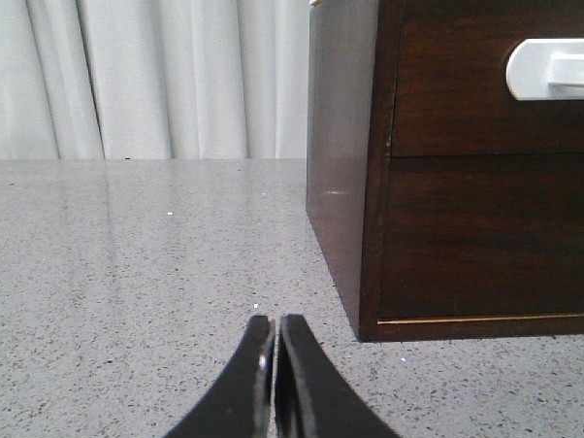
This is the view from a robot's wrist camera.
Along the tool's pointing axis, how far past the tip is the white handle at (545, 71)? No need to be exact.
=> Approximately 0.15 metres.
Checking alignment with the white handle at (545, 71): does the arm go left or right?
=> Right.
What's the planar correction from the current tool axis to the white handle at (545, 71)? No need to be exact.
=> 0.14 metres right and 0.05 metres up.
